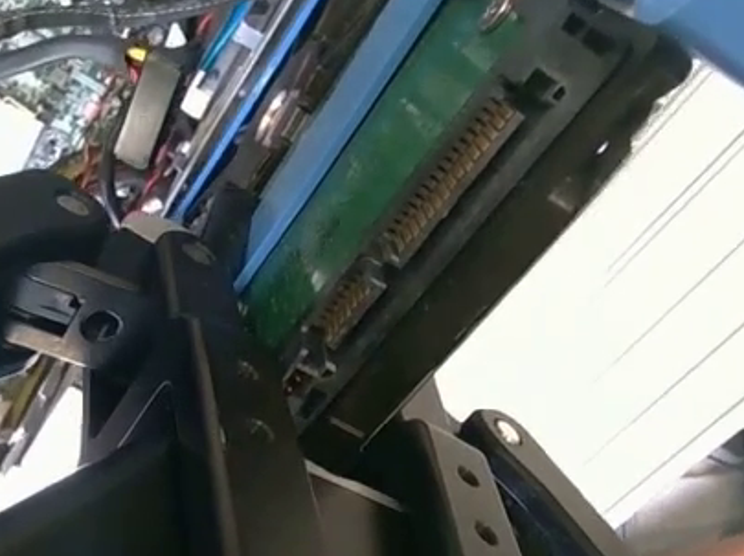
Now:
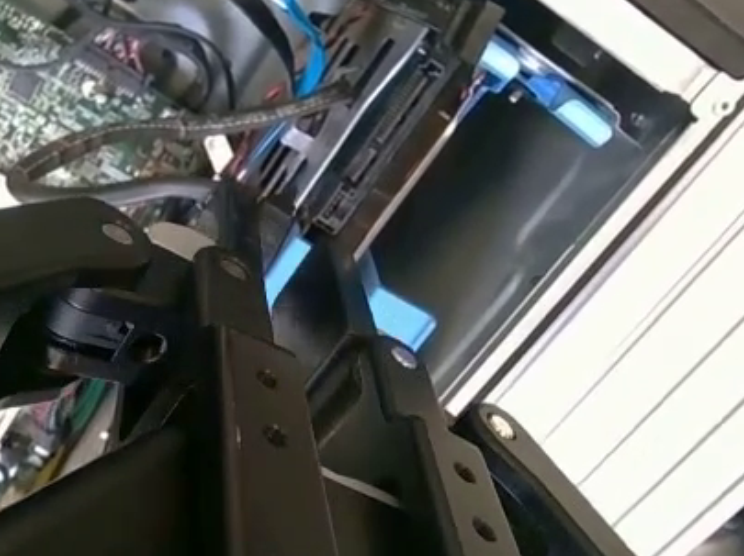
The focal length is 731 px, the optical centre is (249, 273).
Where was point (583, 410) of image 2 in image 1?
[570, 332]
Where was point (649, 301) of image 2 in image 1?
[642, 221]
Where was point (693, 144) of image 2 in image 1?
hidden
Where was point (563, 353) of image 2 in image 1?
[550, 273]
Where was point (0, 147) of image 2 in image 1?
out of view
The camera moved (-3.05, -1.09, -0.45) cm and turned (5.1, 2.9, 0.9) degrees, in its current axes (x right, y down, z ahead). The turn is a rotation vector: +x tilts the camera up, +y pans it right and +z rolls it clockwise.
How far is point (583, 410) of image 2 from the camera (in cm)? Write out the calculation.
Same point in image 1: (570, 332)
Lens distortion: small
Corrected for the turn = (570, 332) rotated by (-5.1, -2.9, -0.9) degrees = (531, 391)
Disparity in x = 531 - 583 = -52 px
Pixels from centre = 531 - 249 = 282 px
Depth = (focal length * move right - pixels from centre * move ahead) / disparity = (731 * (-3.05) - 282 * (-0.45)) / (-52) = (-2229.55 - (-126.9)) / (-52) = -2102.65 / (-52) = 40.4 cm
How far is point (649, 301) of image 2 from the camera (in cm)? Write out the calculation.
Same point in image 1: (642, 221)
Lens distortion: small
Corrected for the turn = (642, 221) rotated by (-5.1, -2.9, -0.9) degrees = (594, 281)
Disparity in x = 594 - 649 = -55 px
Pixels from centre = 594 - 249 = 345 px
Depth = (focal length * move right - pixels from centre * move ahead) / disparity = (731 * (-3.05) - 345 * (-0.45)) / (-55) = (-2229.55 - (-155.25)) / (-55) = -2074.3 / (-55) = 37.7 cm
